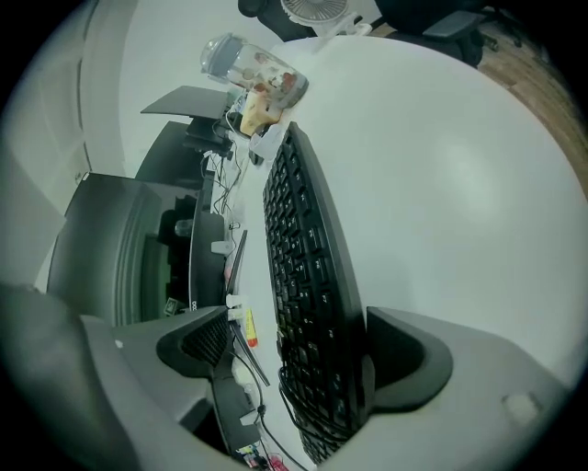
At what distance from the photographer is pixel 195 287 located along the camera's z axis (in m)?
0.25

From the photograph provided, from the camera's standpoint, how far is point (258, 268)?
0.25 m

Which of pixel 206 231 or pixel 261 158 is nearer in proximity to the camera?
pixel 261 158

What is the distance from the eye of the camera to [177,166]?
1.845 ft

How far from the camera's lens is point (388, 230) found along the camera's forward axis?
0.306 ft

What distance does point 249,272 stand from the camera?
0.28 m

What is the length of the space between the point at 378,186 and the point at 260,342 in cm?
30.2

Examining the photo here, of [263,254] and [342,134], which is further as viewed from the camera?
[263,254]

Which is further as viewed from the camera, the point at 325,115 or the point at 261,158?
the point at 261,158

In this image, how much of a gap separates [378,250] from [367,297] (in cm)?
3.9

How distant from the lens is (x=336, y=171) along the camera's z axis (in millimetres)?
133

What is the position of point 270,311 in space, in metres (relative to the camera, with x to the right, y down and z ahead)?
(-0.038, 0.119, 0.207)

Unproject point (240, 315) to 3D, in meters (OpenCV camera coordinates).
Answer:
(-0.127, 0.184, 0.291)

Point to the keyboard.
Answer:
(298,240)

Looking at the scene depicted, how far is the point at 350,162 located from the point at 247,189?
0.28m

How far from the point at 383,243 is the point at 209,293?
15.53 inches

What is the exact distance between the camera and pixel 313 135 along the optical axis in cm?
16.2

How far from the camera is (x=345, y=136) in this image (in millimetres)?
125
